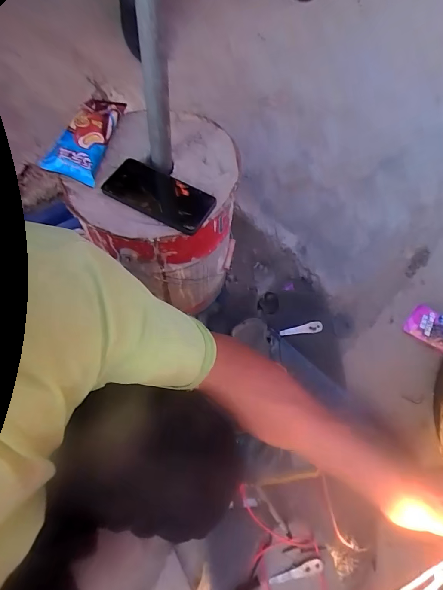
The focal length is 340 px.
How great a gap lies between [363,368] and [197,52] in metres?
1.103

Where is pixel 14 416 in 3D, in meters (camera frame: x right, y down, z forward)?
(-0.137, 0.080, 0.228)

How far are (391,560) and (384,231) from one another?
733 mm

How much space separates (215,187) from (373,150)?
0.635 meters

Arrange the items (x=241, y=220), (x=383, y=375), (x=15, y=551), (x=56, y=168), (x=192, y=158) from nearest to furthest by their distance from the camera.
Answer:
(x=15, y=551), (x=56, y=168), (x=192, y=158), (x=383, y=375), (x=241, y=220)

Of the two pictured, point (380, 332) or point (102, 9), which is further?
point (102, 9)

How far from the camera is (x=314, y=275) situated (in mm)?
854

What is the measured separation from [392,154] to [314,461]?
2.960ft

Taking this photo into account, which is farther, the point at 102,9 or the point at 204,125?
the point at 102,9

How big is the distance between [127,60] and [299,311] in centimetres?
84.0

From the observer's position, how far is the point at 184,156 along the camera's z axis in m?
0.599

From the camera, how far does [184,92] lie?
3.360ft

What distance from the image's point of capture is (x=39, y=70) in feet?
3.041

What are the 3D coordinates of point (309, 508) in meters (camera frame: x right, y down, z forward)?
(0.156, 0.382, 0.616)

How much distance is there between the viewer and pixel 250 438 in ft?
2.117

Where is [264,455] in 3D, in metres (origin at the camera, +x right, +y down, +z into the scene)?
(0.080, 0.296, 0.634)

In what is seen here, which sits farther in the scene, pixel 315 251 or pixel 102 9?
pixel 102 9

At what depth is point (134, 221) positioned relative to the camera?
1.679ft

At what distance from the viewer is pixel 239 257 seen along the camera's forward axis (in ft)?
2.948

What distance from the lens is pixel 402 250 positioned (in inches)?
36.42

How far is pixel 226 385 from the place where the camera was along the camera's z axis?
0.430 metres

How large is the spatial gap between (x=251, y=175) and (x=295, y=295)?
335 mm

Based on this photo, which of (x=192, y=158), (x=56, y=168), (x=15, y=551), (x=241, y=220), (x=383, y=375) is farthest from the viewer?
(x=241, y=220)
